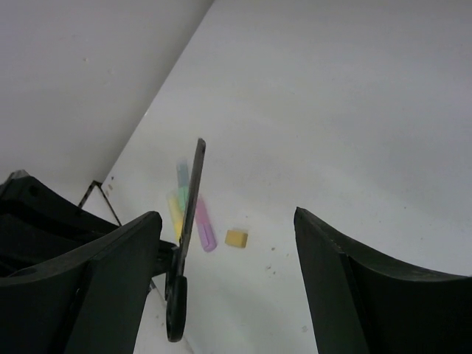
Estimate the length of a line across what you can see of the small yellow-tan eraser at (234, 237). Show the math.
Actual size ~ 3.5 cm
Endpoints: (226, 236), (247, 240)
Apparent size = sqrt((247 - 226)**2 + (240 - 236)**2) = 21 px
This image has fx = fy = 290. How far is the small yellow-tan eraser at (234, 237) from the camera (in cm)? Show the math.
Distance from the camera = focal length * actual size / apparent size = 290 * 3.5 / 21 = 48.3 cm
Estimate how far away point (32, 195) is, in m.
0.19
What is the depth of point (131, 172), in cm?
71.0
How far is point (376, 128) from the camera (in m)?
0.38
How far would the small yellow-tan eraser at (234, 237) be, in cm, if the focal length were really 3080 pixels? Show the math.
Distance from the camera = focal length * actual size / apparent size = 3080 * 3.5 / 21 = 513.3 cm
